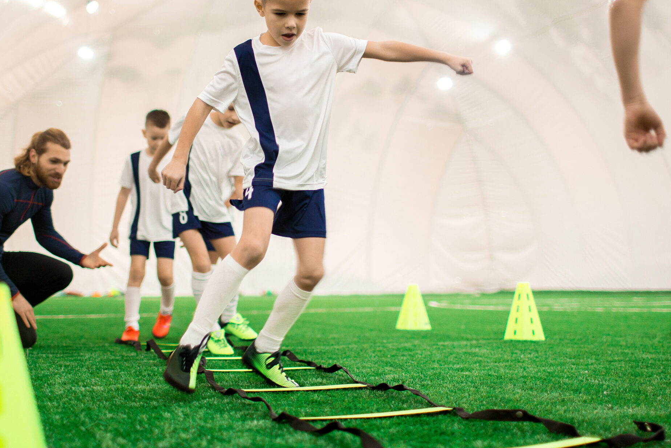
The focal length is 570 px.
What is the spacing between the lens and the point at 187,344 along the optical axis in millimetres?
2255

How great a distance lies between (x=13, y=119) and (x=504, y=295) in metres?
12.5

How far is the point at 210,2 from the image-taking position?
1247cm

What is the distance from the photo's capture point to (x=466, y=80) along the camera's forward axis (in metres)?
15.1

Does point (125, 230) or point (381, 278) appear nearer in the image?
point (125, 230)

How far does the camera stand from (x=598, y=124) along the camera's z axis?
44.6ft

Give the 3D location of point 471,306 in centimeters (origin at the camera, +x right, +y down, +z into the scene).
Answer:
(235, 143, 1010)

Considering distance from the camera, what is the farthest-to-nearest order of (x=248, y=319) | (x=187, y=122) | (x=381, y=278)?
(x=381, y=278)
(x=248, y=319)
(x=187, y=122)

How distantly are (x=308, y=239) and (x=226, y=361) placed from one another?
44.4 inches

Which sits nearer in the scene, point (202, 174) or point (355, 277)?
point (202, 174)

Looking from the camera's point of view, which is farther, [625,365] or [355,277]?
[355,277]

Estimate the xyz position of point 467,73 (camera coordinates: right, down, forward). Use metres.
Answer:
(0.61, -0.70, 2.67)

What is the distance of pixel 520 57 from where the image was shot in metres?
13.6

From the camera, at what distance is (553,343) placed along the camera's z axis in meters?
4.41

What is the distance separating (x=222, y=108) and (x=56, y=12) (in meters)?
8.82

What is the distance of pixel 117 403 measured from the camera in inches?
81.0

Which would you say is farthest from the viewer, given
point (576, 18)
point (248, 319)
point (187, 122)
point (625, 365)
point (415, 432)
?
point (576, 18)

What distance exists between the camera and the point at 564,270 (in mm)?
15914

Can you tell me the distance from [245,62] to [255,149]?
0.40 m

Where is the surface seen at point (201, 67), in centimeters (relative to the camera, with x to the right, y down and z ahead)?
(-323, -376, 1350)

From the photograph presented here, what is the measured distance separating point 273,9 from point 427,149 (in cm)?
1431

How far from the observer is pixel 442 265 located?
56.3ft

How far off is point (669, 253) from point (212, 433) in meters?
14.7
